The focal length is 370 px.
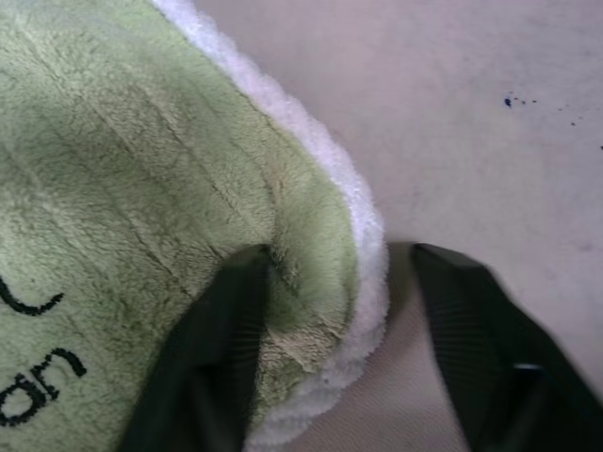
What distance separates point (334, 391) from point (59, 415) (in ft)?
0.201

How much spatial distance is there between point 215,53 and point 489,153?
0.085m

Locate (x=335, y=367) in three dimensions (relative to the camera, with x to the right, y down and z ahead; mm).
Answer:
(8, 33, 87)

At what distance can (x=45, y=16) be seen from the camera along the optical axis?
3.63 inches

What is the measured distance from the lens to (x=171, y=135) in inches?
3.69

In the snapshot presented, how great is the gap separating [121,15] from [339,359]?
104 mm

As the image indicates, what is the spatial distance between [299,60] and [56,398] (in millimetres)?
109

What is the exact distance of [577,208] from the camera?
4.32 inches

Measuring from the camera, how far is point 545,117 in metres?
0.115

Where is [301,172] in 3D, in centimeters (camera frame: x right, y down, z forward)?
(0.0, -1.4, 9.6)

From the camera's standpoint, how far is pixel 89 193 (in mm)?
88

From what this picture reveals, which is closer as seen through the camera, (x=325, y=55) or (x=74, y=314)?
(x=74, y=314)

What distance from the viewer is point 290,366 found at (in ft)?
0.283

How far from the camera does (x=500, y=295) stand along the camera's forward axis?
73 millimetres

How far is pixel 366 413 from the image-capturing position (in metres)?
0.097

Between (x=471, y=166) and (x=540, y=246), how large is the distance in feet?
0.101

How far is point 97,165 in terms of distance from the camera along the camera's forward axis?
0.293ft

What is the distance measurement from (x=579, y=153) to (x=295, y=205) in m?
0.091

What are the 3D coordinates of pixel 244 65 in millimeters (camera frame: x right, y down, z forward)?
(-15, -44, 100)

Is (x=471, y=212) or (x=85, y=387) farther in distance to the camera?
(x=471, y=212)

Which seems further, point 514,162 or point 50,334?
point 514,162
